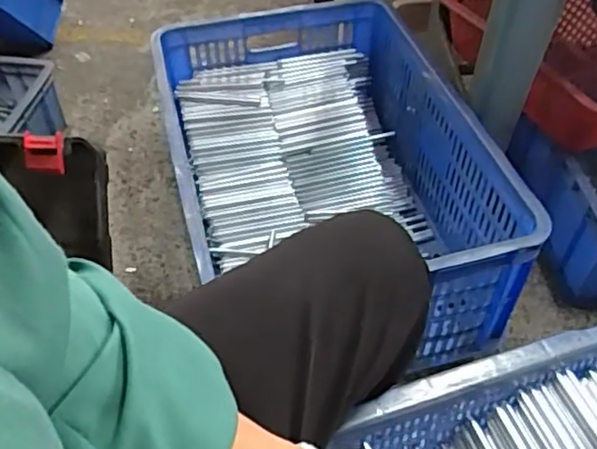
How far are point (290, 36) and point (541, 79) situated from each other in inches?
18.20

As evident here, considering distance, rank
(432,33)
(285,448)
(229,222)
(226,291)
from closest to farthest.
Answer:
(285,448) < (226,291) < (229,222) < (432,33)

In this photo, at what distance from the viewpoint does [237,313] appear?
0.45 m

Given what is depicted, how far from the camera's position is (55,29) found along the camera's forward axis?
1.47 meters

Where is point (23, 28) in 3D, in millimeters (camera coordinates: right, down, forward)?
(-589, -420, 1366)

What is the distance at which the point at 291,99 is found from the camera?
1.12 metres

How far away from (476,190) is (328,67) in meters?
0.42

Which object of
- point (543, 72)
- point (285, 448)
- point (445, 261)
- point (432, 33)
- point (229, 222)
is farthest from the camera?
point (432, 33)

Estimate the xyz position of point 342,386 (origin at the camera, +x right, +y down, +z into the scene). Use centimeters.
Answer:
(3.1, 11.4, 43.8)

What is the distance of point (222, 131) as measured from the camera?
108.1 centimetres

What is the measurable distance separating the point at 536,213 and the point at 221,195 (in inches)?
19.50

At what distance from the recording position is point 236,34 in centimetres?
111.9

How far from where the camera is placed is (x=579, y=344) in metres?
0.51

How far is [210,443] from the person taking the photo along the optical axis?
1.033 feet

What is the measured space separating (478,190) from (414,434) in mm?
499

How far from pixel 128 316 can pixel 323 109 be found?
0.84m

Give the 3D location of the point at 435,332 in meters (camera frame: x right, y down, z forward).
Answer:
(0.190, 0.149, 0.863)

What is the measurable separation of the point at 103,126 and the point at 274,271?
37.19 inches

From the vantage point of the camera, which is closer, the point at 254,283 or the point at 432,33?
the point at 254,283

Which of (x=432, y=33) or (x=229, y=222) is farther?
(x=432, y=33)

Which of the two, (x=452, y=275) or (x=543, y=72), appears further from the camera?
(x=543, y=72)

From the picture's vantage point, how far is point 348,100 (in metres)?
1.13

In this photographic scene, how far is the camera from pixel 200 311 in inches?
17.64
